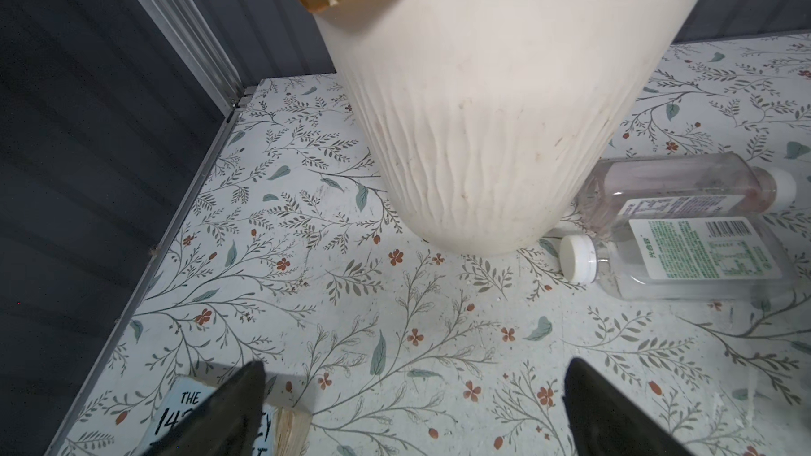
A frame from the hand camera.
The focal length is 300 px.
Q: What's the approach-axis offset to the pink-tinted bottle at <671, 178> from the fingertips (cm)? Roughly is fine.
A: 18
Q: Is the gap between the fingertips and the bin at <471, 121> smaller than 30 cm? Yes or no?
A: Yes
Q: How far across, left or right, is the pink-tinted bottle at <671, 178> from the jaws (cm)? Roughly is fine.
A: right 22
